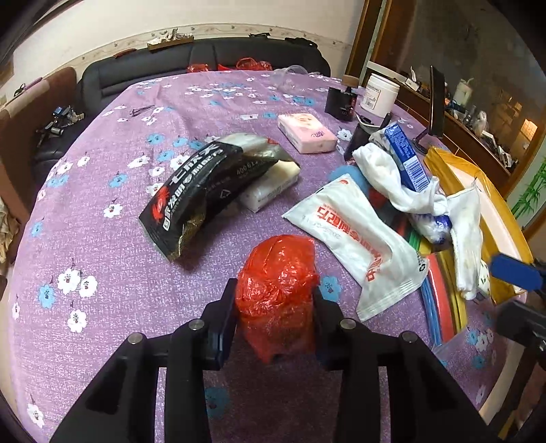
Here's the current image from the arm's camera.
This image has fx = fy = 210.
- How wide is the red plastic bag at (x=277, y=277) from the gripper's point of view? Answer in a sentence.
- To grasp the red plastic bag at (x=277, y=277), the gripper must open about 37 millimetres.
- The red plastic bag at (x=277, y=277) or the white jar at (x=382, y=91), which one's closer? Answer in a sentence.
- Between the white jar at (x=382, y=91) and the red plastic bag at (x=277, y=277), the one closer to the camera is the red plastic bag.
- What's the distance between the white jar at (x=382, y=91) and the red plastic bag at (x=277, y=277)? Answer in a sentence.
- Between the white jar at (x=382, y=91) and the red plastic bag at (x=277, y=277), the distance is 538 millimetres.
